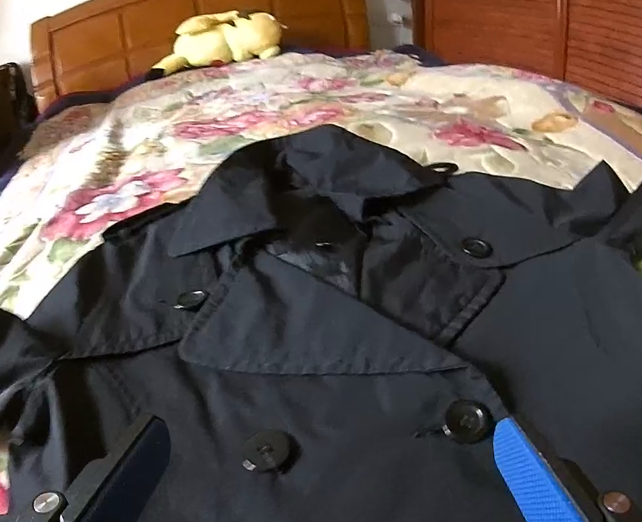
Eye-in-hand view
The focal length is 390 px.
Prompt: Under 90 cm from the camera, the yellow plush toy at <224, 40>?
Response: No.

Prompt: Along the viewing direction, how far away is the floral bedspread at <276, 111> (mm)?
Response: 774 mm from the camera.

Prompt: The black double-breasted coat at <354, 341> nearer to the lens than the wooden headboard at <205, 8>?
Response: Yes.

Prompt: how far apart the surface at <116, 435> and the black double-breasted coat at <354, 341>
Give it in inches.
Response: Around 5.8 in.

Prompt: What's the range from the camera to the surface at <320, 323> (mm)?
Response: It's 240 mm away.

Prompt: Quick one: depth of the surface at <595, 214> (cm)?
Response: I'd estimate 28.5 cm.

